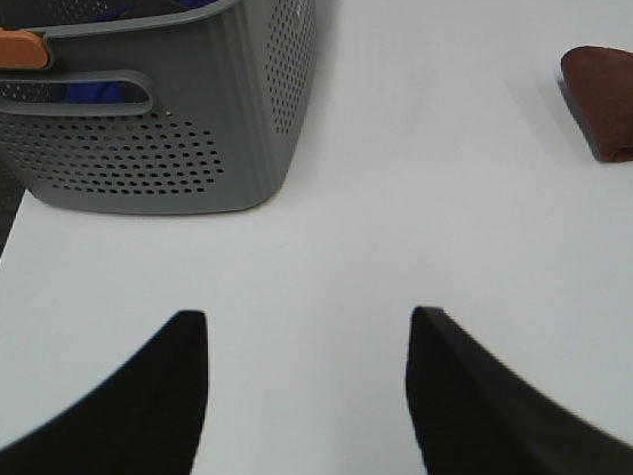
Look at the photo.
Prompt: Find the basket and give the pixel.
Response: (146, 123)

